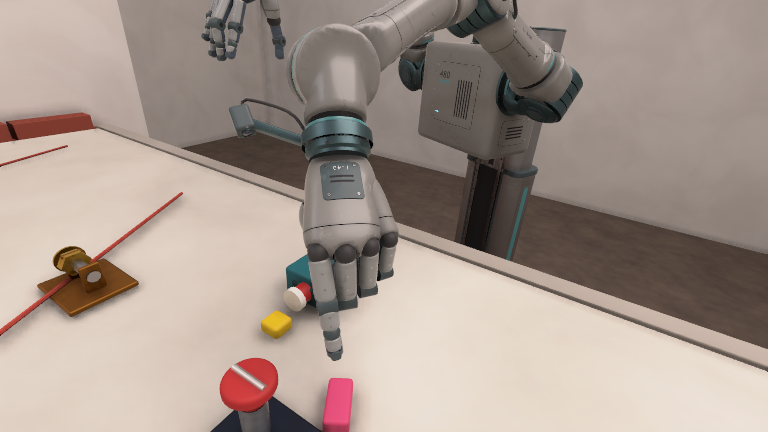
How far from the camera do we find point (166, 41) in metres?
3.046

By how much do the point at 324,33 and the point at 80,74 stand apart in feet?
4.860

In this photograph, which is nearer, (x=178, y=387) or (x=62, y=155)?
(x=178, y=387)

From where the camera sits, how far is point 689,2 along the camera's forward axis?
206.2cm

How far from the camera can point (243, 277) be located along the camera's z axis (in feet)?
1.826

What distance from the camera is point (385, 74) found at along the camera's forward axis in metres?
3.224

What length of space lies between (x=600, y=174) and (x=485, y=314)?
256.3cm

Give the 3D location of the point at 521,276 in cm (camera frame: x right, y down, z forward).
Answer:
(22.4, 9.9, 59.0)

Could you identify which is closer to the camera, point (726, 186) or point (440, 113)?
point (440, 113)

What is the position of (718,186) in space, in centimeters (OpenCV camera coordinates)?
(210.7, -18.6, 228.4)

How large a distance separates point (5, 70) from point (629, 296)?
8.681 ft

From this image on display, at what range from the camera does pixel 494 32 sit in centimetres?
58.2

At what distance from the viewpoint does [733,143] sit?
2.175 meters

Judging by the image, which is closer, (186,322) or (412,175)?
(186,322)

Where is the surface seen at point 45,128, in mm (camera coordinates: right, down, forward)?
(-1137, -294, 1218)

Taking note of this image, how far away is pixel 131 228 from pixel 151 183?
22.2cm

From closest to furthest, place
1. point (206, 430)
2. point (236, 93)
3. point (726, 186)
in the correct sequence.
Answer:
point (206, 430) < point (726, 186) < point (236, 93)

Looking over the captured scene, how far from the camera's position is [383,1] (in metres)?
2.998

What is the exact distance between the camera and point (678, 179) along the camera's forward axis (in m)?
2.379

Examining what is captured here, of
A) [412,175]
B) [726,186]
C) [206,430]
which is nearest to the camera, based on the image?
[206,430]

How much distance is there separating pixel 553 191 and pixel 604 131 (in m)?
0.545

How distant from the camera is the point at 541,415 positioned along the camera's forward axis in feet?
1.252

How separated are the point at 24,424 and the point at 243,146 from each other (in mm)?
3513
